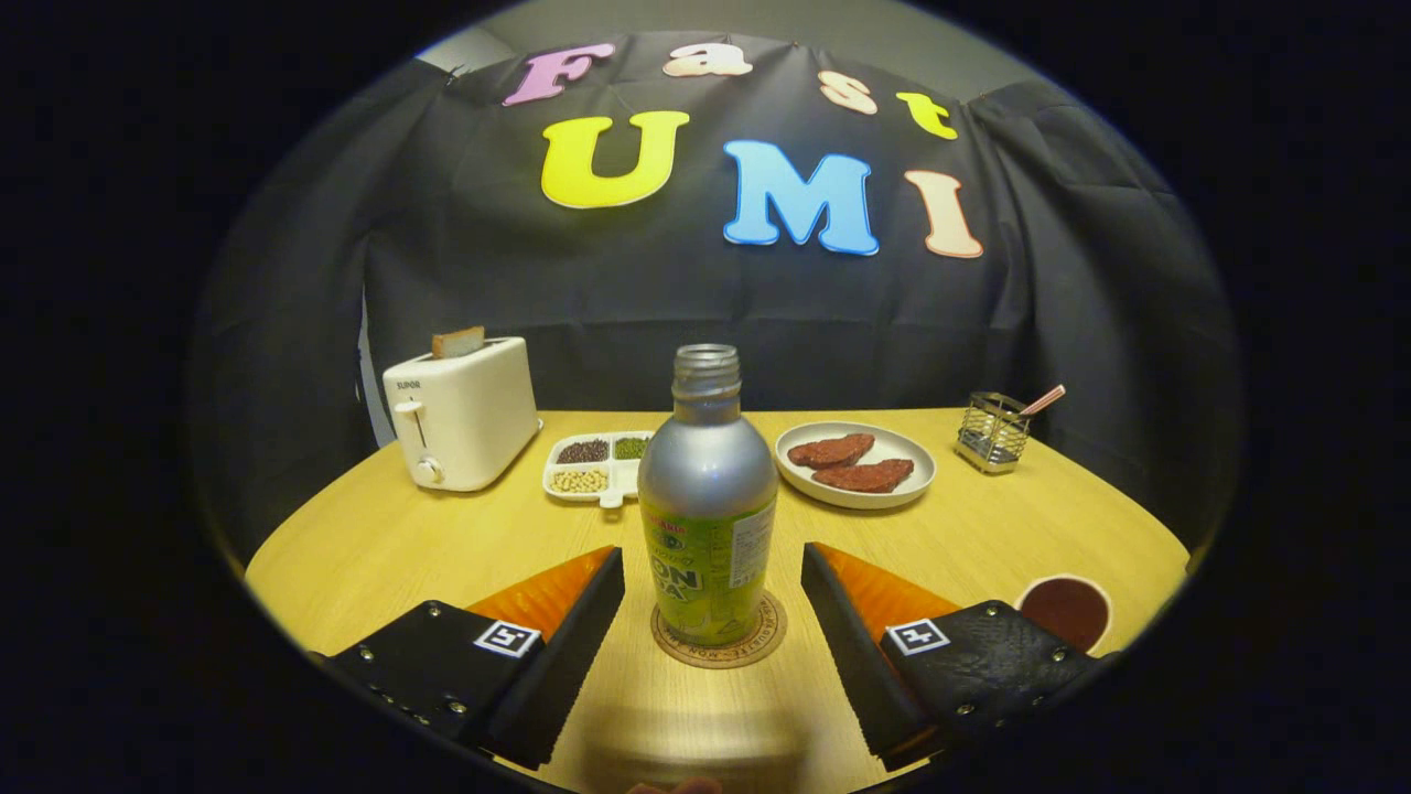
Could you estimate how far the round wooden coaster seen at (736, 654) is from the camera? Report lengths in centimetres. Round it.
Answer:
Approximately 17 centimetres
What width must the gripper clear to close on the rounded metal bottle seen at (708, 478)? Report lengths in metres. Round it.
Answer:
Approximately 0.05 metres
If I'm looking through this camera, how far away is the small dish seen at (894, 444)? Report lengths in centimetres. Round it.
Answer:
Approximately 42 centimetres
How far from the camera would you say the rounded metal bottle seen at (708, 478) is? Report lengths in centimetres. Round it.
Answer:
Approximately 13 centimetres
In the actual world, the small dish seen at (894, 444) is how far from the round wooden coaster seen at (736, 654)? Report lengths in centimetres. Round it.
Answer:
Approximately 35 centimetres
